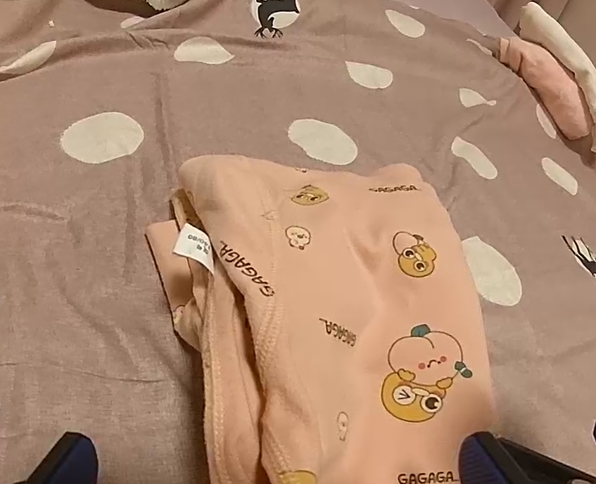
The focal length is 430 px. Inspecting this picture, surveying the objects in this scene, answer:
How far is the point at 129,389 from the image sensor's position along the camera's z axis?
171 mm

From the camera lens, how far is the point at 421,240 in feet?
0.76

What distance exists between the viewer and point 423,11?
0.66 m

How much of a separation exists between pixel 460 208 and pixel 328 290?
230mm

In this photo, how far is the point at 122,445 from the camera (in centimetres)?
15.4

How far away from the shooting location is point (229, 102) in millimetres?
371

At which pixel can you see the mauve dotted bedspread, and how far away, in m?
[0,247], 0.201 m

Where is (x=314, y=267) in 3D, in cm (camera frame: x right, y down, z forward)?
(0.7, 1.1, 18.7)

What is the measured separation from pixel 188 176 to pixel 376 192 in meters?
0.11

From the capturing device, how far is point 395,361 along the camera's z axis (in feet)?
0.65

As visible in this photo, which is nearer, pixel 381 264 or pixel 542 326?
pixel 381 264

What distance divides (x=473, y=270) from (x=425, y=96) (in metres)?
0.28

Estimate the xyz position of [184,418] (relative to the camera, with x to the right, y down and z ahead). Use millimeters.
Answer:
(-49, 75, 171)

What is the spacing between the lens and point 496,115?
56.0 centimetres

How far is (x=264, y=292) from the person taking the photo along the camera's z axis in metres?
0.16

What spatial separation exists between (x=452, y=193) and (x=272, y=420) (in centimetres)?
30.9

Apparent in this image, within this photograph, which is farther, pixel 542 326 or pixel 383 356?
pixel 542 326

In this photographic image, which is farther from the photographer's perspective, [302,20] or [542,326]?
[302,20]

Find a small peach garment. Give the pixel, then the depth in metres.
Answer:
[331, 345], 0.173 metres
